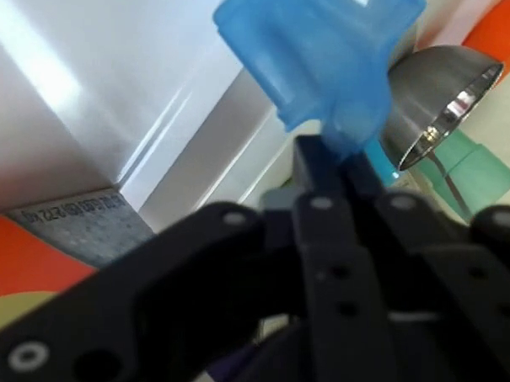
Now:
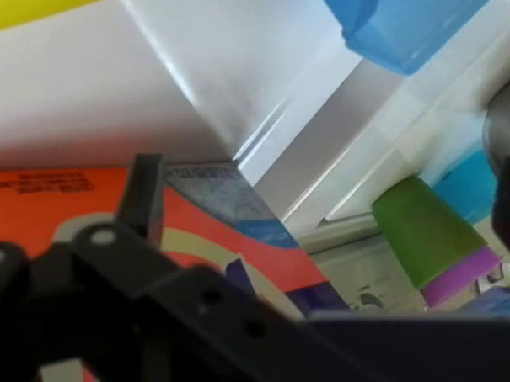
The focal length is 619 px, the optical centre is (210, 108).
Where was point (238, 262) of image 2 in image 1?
hidden
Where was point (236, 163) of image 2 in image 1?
[119, 186]
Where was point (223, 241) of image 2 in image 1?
hidden
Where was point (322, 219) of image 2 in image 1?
hidden
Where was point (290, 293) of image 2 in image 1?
hidden
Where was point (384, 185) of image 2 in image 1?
[283, 180]
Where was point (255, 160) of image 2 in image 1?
[139, 181]
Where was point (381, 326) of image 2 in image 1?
on the gripper
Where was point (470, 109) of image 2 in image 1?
hidden
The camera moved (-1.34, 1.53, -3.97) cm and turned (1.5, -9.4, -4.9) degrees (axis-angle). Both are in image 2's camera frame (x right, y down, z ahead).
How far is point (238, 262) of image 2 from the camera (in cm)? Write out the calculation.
In image 1: hidden, so can't triangulate
Depth by eye ~ 27.4 cm
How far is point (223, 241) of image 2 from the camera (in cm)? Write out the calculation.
In image 1: hidden, so can't triangulate
Depth by eye ~ 28.0 cm
